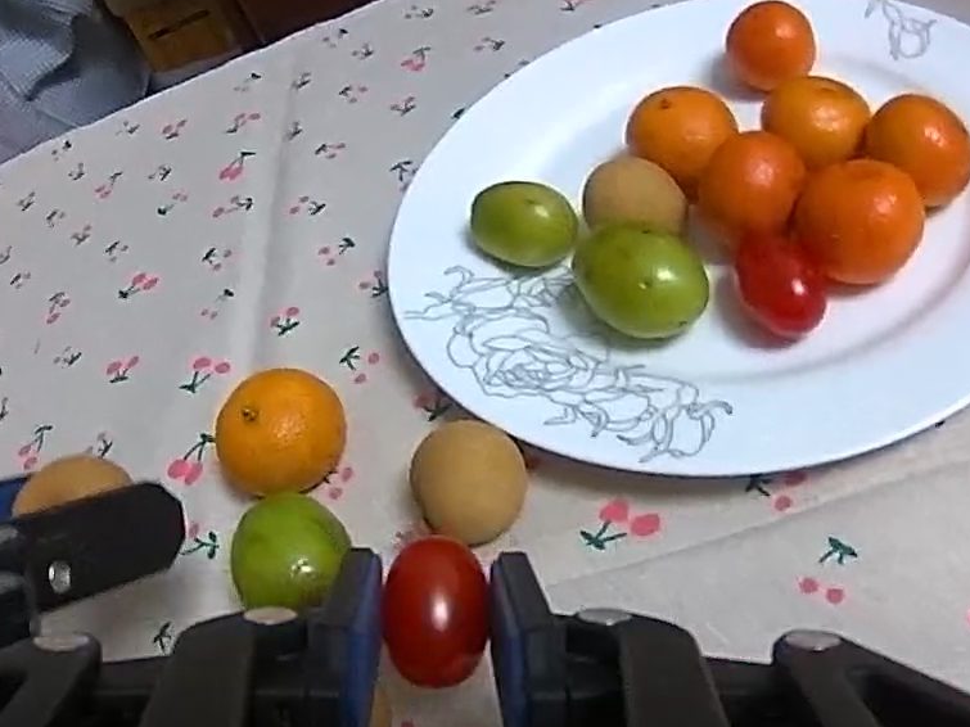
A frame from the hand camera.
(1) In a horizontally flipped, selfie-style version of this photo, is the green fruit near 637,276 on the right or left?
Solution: left
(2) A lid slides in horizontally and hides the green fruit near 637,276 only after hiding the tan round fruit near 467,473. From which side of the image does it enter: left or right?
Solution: left
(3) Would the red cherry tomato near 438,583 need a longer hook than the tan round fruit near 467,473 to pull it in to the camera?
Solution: no
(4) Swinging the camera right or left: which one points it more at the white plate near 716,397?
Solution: right
